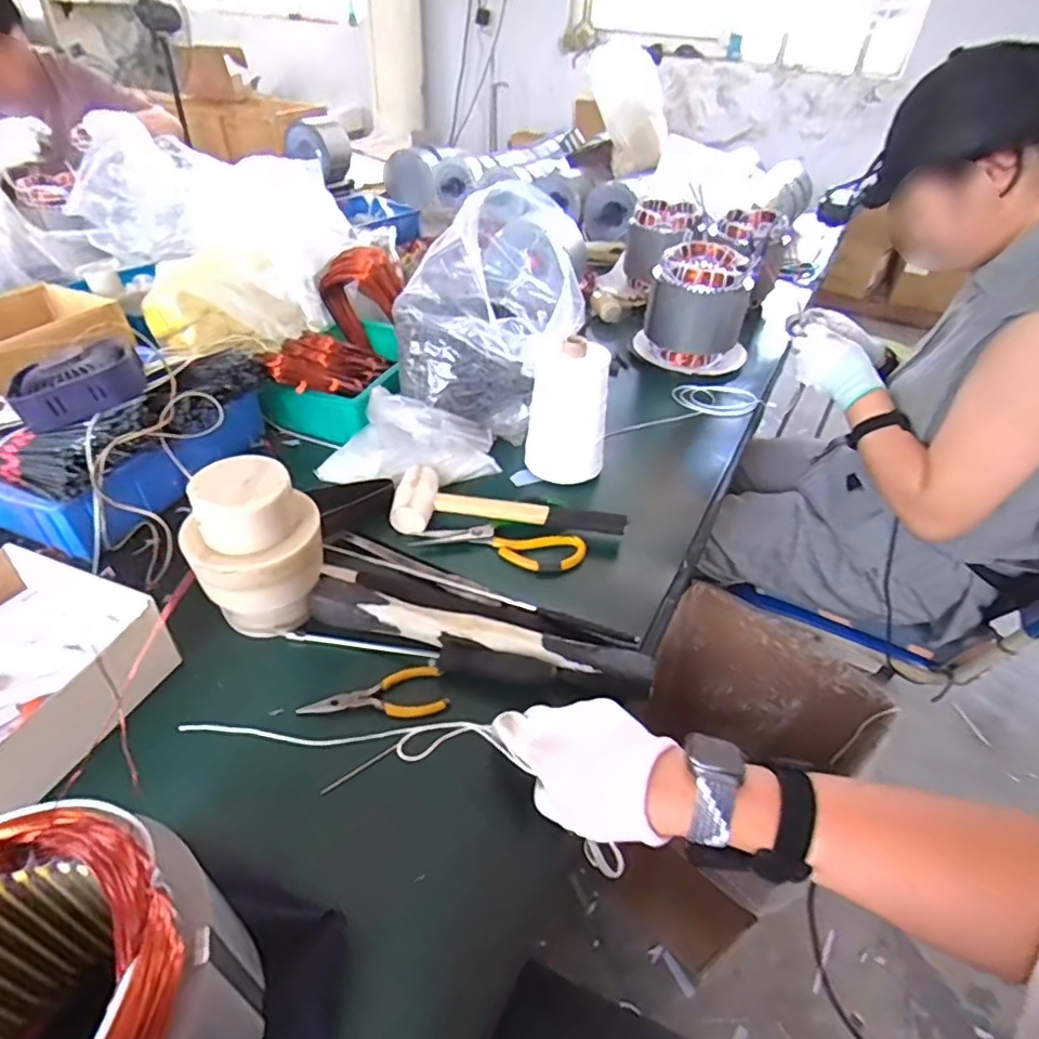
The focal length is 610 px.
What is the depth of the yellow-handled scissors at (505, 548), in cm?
67.6
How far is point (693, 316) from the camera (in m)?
0.962
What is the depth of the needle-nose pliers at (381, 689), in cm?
52.0
